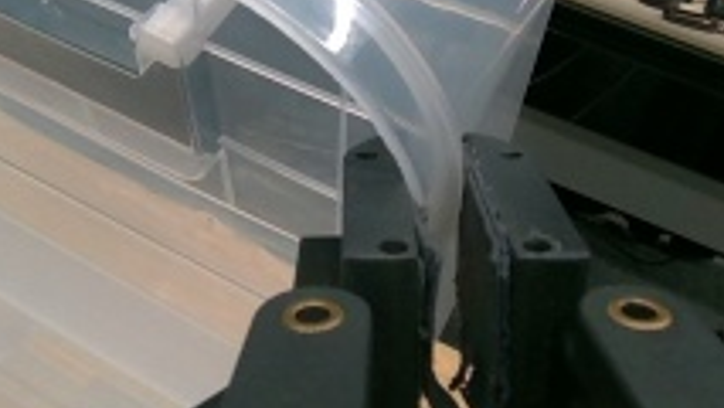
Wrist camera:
Operator: Depth-wise, which is further back, the point at x=620, y=379 or the point at x=212, y=358?
Robot: the point at x=212, y=358
Operator: Which is farther from the spot the photo was taken from, the point at x=565, y=355 or the point at x=158, y=307?
Robot: the point at x=158, y=307
Operator: For this image, determine the depth of the point at x=511, y=253. I need it in millimetres.
Robot: 80 mm
